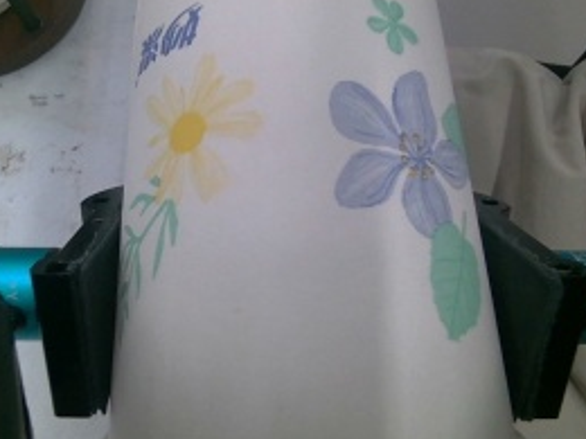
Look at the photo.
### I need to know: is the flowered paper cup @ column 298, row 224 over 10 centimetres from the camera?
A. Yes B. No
B

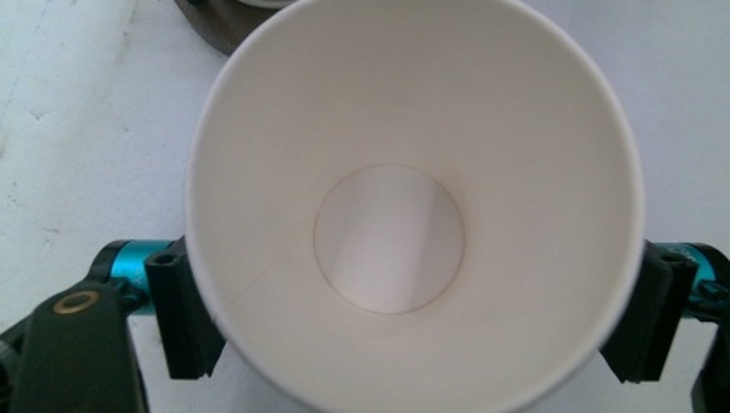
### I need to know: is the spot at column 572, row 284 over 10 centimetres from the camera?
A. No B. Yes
A

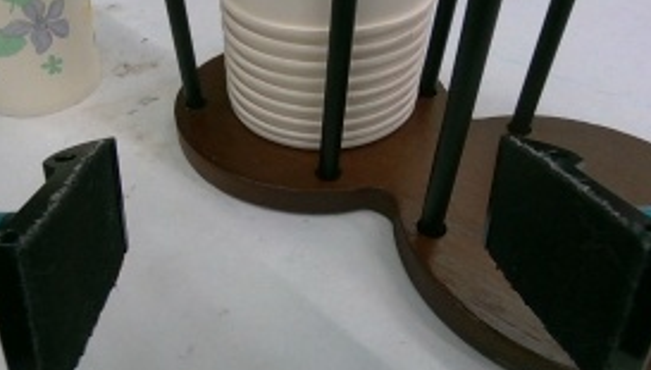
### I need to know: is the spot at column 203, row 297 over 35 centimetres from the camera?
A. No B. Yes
A

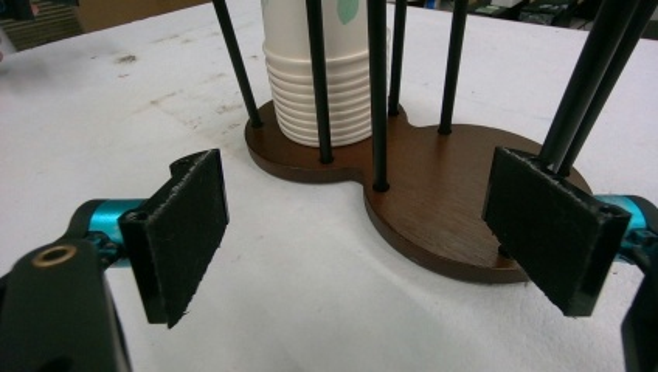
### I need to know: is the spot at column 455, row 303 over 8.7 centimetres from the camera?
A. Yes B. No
A

